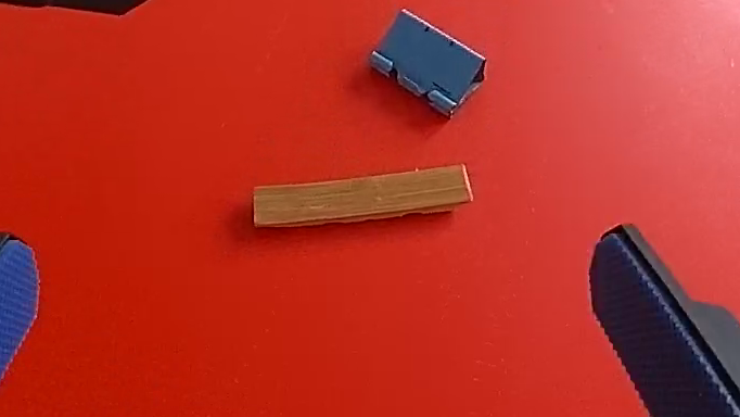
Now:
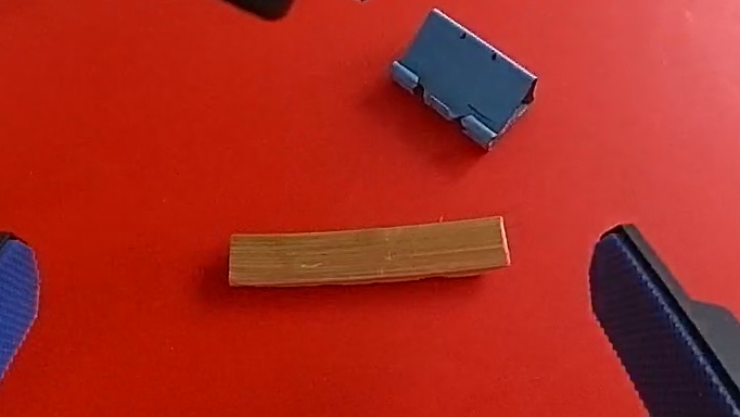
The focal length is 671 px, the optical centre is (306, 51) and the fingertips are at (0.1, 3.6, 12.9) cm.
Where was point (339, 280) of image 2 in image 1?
[340, 217]
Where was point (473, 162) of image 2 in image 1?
[439, 126]
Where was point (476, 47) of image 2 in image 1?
[437, 37]
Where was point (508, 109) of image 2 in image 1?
[464, 85]
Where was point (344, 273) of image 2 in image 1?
[344, 211]
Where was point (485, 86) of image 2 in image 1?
[445, 67]
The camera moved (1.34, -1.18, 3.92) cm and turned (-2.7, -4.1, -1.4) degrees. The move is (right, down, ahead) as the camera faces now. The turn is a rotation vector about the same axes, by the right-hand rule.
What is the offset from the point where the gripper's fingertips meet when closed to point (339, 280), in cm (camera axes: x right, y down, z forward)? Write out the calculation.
Same point in image 1: (340, 217)
Lens distortion: small
Without the rotation = (340, 217) rotated by (2.7, 4.1, 1.4) degrees = (384, 186)
Shift in y = 186 − 280 = -94 px
Pixels from centre = 186 − 51 = 135 px
Depth = (focal length × move down − pixels from centre × move ahead) ÷ shift = (671 × (-1.18) − 135 × 3.92) ÷ (-94) = (-791.78 − 529.2) ÷ (-94) = -1320.98 ÷ (-94) = 14.1 cm
Right of the camera ≈ 0.7 cm
Down from the camera ≈ 5.0 cm
From the fingertips = (right, down, depth) − fingertips = (0.7, 5.0, 14.1) − (0.1, 3.6, 12.9) = (0.6, 1.4, 1.2) cm
If I closed now, would that point be between the fingertips? maybe
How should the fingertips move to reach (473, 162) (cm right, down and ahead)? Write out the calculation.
Same point in image 1: (439, 126)
Lens distortion: small
Without the rotation = (439, 126) rotated by (2.7, 4.1, 1.4) degrees = (487, 99)
Shift in y = 99 − 162 = -63 px
Pixels from centre = 99 − 51 = 48 px
Depth = (focal length × move down − pixels from centre × move ahead) ÷ shift = (671 × (-1.18) − 48 × 3.92) ÷ (-63) = (-791.78 − 188.16) ÷ (-63) = -979.94 ÷ (-63) = 15.6 cm
Right of the camera ≈ 4.0 cm
Down from the camera ≈ 2.7 cm
From the fingertips = (right, down, depth) − fingertips = (4.0, 2.7, 15.6) − (0.1, 3.6, 12.9) = (3.9, -0.9, 2.7) cm
If I closed now, would that point be between the fingertips? no
